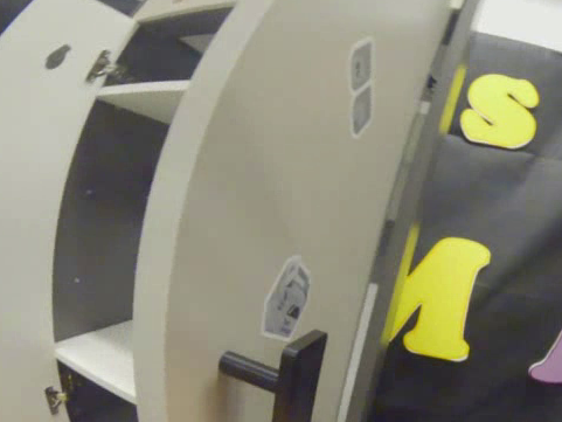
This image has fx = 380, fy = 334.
Seen from the camera, pixel x=504, y=144 lies at a depth of 752 millimeters.
From where the picture was taken, pixel x=557, y=223 is about 660 millimeters away.
In the real scene, pixel x=504, y=144 and pixel x=486, y=33 are separated by 418 millimeters, point to point.
Seen from the camera, pixel x=435, y=308 lies at a depth of 738 millimeters.
